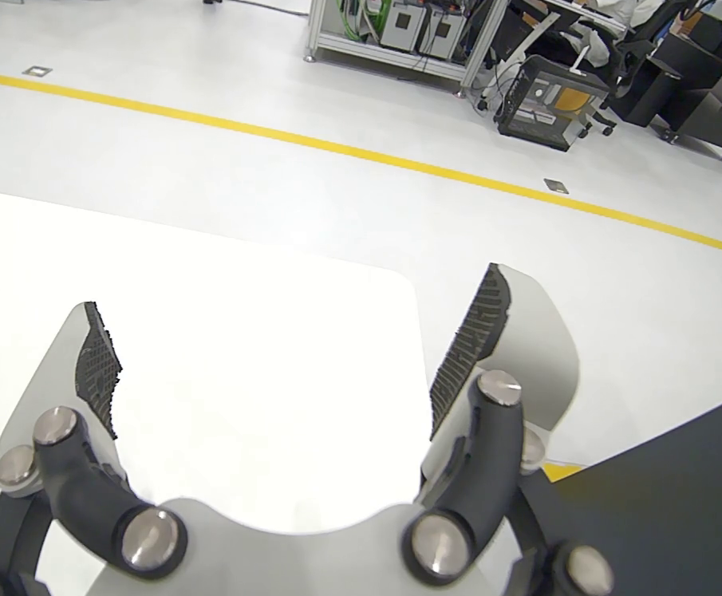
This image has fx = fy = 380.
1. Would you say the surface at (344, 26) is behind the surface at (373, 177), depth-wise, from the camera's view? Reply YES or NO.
YES
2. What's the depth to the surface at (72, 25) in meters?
From where the picture was taken, the surface at (72, 25) is about 2.2 m away.
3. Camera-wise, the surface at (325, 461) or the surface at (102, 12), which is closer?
Between the surface at (325, 461) and the surface at (102, 12), the one more in the foreground is the surface at (325, 461).
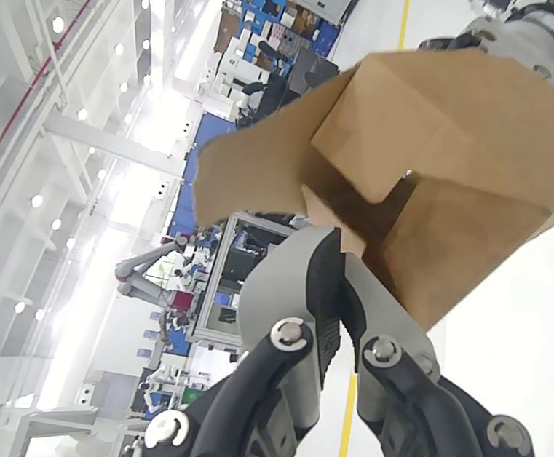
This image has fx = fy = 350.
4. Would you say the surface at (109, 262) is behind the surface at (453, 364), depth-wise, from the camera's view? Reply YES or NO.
YES
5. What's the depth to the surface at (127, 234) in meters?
From where the picture was taken, the surface at (127, 234) is about 8.9 m away.
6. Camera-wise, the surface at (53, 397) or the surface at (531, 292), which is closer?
Between the surface at (53, 397) and the surface at (531, 292), the one more in the foreground is the surface at (531, 292).
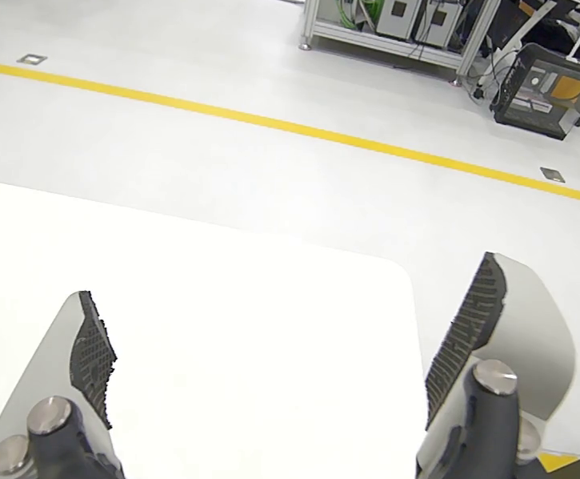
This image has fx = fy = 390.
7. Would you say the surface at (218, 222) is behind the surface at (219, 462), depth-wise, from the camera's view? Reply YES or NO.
YES
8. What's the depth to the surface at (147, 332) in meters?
From where the picture was taken, the surface at (147, 332) is about 0.3 m away.
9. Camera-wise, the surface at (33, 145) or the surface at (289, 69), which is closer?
Between the surface at (33, 145) and the surface at (289, 69), the one more in the foreground is the surface at (33, 145).
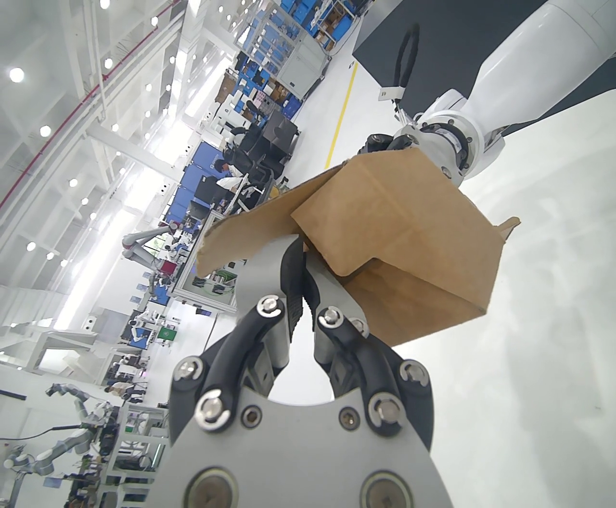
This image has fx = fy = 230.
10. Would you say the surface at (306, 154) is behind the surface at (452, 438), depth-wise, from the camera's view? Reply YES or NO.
YES
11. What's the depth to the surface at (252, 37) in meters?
From where the picture was taken, the surface at (252, 37) is about 4.8 m away.
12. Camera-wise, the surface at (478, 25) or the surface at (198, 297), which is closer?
Between the surface at (478, 25) and the surface at (198, 297), the one more in the foreground is the surface at (478, 25).
